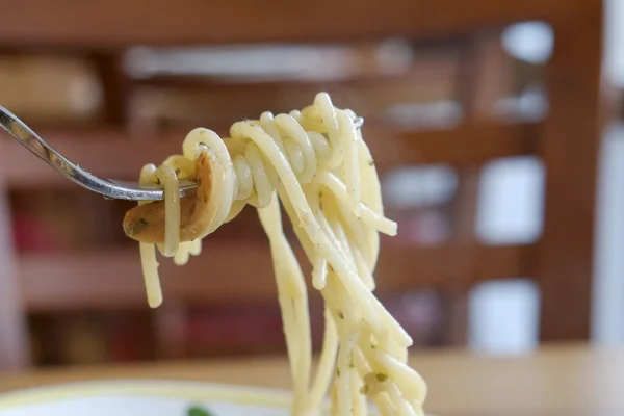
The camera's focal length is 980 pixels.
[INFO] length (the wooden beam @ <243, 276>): 37.0 cm
